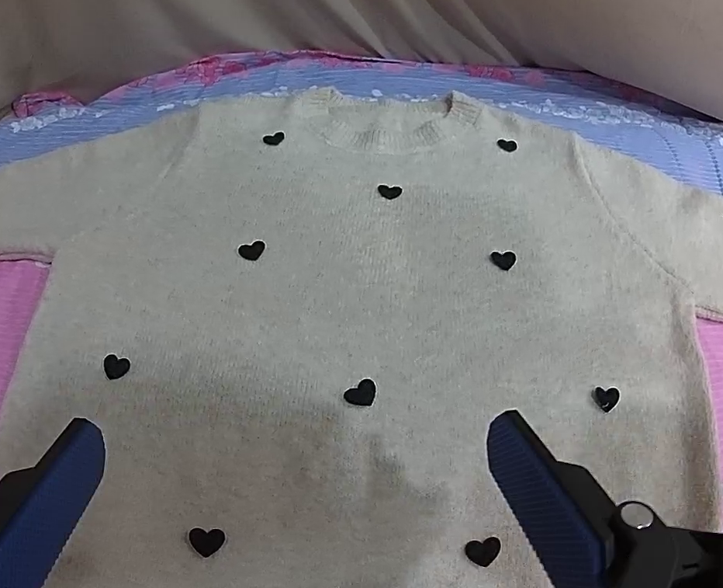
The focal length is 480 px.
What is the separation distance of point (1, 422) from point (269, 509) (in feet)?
0.660

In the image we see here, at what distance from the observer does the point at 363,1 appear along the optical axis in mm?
498

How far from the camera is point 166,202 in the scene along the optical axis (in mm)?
379

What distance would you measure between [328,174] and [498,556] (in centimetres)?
32.5

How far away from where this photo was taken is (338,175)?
15.91 inches

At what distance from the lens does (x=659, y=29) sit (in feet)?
1.300

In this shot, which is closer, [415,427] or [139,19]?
[415,427]

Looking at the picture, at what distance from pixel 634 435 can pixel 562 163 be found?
0.867 feet

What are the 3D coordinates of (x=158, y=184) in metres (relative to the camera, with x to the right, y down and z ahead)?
(-0.182, -0.100, 0.393)

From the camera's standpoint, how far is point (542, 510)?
0.286 ft

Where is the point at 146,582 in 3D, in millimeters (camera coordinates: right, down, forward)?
(-113, 164, 209)

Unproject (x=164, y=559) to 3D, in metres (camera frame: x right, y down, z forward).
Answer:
(-0.104, 0.151, 0.219)

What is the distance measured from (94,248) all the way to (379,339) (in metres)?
0.243

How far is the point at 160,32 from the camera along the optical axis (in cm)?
50.6

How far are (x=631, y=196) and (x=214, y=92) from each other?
0.492 meters

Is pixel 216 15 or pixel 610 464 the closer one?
pixel 610 464

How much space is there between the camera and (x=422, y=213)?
1.246ft

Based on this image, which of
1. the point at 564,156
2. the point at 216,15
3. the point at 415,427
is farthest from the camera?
the point at 216,15

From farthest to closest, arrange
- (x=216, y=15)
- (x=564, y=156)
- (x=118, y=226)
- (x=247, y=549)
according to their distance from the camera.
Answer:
(x=216, y=15)
(x=564, y=156)
(x=118, y=226)
(x=247, y=549)

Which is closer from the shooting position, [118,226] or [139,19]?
[118,226]

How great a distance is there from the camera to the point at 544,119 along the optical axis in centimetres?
48.5

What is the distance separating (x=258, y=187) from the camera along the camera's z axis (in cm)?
39.3

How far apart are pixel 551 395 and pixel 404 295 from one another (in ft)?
0.405
